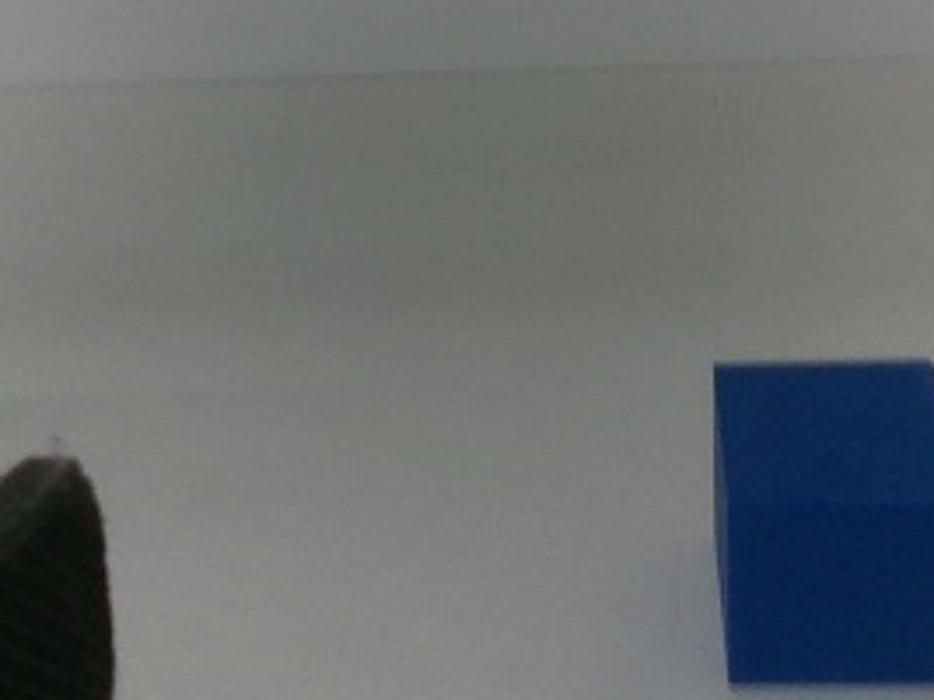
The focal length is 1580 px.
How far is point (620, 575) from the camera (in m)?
0.390
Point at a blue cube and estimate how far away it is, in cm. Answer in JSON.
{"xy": [841, 477], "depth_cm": 32.7}
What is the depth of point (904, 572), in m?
0.330
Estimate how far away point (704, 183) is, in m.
0.568
